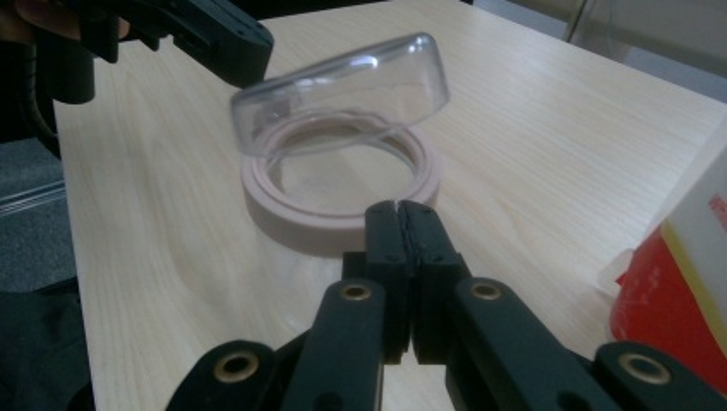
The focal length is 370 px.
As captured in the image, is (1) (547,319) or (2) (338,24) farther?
(2) (338,24)

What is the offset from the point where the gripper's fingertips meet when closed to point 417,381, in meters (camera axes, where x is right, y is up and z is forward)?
(0.017, -0.078, 0.065)

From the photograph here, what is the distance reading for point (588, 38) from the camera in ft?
4.257

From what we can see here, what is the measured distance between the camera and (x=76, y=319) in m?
0.259

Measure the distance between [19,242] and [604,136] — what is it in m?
1.326

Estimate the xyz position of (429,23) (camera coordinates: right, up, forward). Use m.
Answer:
(0.100, 0.273, 0.556)

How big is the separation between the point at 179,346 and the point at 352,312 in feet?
0.526

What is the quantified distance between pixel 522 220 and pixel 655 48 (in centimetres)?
133.8

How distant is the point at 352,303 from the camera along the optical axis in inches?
2.61

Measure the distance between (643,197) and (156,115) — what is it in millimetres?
414

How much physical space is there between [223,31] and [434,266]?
0.439 feet

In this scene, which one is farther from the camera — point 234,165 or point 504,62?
point 504,62

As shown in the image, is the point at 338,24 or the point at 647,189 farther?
the point at 338,24

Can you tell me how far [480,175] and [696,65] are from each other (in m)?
1.313

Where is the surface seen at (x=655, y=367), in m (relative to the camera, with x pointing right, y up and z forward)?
(0.043, -0.024, 0.055)

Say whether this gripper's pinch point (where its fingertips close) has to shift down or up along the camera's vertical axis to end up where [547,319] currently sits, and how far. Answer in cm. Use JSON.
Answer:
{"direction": "down", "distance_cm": 5.6}

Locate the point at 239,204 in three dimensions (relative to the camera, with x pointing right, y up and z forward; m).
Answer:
(-0.087, 0.000, 0.262)

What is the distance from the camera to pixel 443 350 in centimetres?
7.7

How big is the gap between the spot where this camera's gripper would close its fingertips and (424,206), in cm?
1.2

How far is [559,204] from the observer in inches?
10.81

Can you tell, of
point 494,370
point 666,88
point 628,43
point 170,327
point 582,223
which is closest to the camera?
point 494,370

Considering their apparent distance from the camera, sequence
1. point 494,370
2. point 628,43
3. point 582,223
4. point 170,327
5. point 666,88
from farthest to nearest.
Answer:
point 628,43
point 666,88
point 582,223
point 170,327
point 494,370

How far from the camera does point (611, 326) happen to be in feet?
0.651

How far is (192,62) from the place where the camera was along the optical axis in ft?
1.380

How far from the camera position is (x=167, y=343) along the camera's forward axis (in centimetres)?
18.7

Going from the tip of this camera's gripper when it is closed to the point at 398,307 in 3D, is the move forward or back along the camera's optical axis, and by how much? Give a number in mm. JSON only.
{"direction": "back", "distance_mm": 37}

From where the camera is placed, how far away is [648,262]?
0.566 feet
